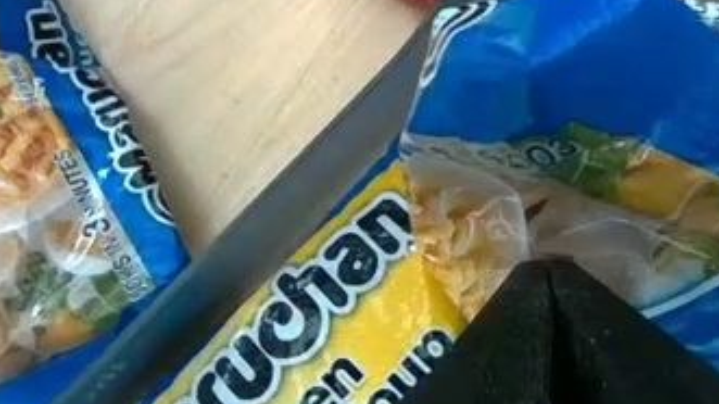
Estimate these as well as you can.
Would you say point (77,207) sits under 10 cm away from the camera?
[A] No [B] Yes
A
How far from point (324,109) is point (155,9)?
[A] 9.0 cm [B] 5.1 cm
B
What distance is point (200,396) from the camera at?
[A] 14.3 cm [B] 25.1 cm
A
